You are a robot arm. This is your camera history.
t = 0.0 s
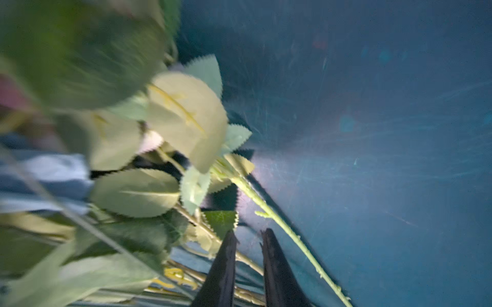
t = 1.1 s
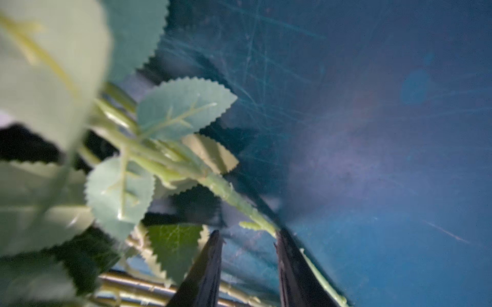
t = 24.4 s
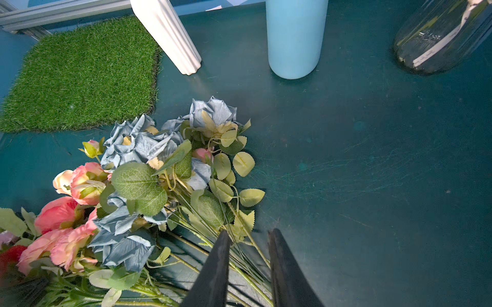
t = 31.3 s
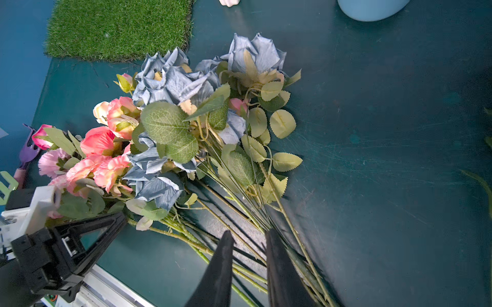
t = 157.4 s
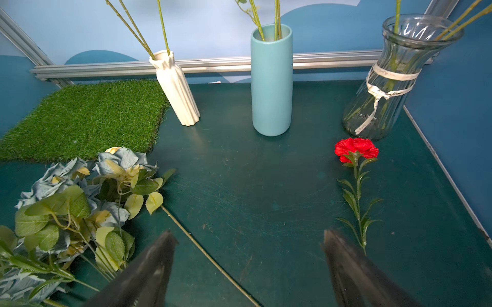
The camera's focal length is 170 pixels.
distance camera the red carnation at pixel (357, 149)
34.5 centimeters, roughly.
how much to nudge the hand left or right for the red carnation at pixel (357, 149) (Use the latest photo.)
22.0 centimeters right, more or less.
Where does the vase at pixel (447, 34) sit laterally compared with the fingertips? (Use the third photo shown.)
26.3 centimeters right, more or less.
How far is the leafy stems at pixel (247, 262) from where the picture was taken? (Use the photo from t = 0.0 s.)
Its depth is about 15.7 centimeters.
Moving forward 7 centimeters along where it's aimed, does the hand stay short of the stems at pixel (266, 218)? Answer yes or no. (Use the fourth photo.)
Yes.
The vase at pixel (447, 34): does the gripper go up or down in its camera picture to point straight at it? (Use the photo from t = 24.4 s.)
Should be up.
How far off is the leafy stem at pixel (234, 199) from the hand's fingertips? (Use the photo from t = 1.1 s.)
3.3 centimeters, roughly.
